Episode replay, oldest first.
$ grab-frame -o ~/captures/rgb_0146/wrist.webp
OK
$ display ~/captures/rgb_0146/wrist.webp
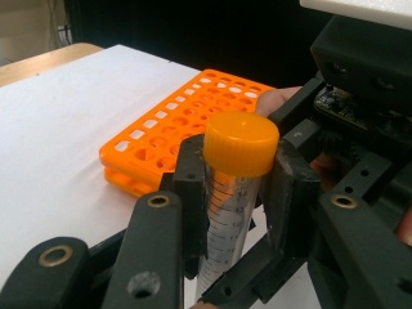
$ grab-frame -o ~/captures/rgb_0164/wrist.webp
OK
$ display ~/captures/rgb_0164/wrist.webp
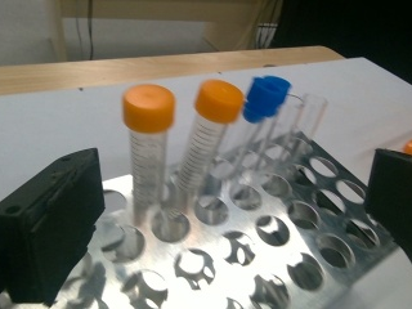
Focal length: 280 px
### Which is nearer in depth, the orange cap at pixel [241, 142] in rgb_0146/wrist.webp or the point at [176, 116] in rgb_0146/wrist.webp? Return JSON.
{"value": "orange cap at pixel [241, 142] in rgb_0146/wrist.webp"}

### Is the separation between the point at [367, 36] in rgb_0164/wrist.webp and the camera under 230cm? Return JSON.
{"value": true}

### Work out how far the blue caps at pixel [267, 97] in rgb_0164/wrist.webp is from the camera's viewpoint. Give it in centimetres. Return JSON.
{"value_cm": 13.7}

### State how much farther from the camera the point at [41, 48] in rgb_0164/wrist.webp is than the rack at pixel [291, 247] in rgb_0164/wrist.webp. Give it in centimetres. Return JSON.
{"value_cm": 157.9}

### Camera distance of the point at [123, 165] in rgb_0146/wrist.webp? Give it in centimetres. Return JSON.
{"value_cm": 23.8}

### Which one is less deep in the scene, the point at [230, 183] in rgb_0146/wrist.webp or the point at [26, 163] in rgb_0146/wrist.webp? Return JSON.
{"value": "point at [230, 183] in rgb_0146/wrist.webp"}

